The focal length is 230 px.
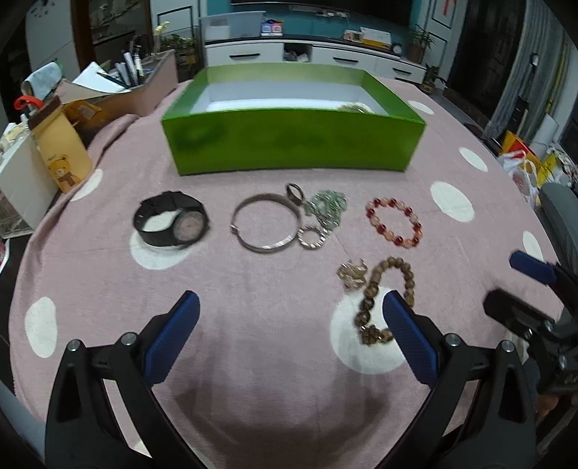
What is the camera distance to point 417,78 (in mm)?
1578

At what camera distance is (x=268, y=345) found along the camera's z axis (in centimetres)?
13.9

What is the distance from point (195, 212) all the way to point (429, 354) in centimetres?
17.3

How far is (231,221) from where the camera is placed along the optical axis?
0.629ft

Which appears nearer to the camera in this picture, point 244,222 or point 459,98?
point 244,222

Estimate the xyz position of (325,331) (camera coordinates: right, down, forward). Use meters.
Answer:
(0.026, 0.068, 0.147)

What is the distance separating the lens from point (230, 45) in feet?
3.956

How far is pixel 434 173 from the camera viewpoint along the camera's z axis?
25.8 cm

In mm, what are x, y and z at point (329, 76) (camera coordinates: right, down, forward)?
(68, -268, 312)

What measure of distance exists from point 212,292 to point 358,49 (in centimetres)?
208.2

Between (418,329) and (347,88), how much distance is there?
396 millimetres

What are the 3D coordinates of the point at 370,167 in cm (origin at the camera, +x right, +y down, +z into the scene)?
(9.5, -7.7, 24.4)

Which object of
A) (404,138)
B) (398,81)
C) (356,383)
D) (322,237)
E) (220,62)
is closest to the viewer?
(356,383)

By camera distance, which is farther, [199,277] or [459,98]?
[459,98]

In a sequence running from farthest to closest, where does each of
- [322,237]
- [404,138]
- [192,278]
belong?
[404,138]
[322,237]
[192,278]

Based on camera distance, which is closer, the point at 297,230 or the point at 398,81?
the point at 297,230

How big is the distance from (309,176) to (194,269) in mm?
146

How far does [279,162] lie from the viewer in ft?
0.750

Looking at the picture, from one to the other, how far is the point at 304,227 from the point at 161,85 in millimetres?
433

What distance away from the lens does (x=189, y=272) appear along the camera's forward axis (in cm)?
16.6

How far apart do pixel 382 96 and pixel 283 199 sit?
23.1 cm

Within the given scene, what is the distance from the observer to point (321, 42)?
1.286 meters

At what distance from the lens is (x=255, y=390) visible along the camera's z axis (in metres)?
0.121
